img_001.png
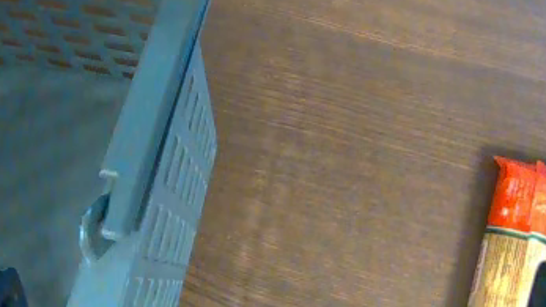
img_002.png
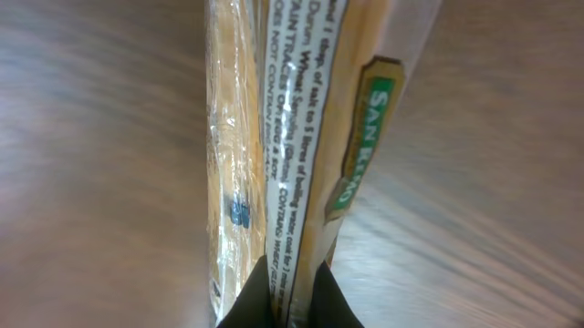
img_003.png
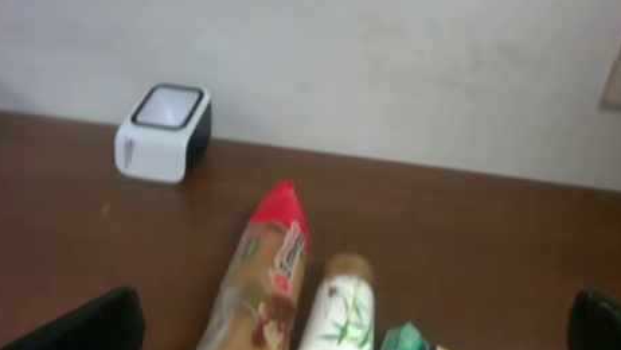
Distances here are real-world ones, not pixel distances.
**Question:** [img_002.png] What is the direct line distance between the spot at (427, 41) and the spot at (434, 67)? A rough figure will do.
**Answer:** 0.01 metres.

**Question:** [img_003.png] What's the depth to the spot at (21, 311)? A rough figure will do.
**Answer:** 0.39 metres.

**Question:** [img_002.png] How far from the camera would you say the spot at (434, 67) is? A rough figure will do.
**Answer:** 0.12 metres.

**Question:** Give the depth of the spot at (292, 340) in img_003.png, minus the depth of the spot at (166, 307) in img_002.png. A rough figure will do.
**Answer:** 0.20 metres.

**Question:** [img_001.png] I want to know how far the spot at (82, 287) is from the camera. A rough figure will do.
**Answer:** 0.17 metres.

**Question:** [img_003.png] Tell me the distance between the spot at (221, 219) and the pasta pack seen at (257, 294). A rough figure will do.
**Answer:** 0.19 metres.

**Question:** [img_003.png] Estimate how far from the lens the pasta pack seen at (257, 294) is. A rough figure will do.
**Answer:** 0.33 metres.

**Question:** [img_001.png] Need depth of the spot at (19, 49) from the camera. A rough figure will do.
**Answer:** 0.44 metres.

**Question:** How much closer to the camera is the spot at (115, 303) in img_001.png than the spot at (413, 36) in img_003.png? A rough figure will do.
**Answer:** 0.41 metres.

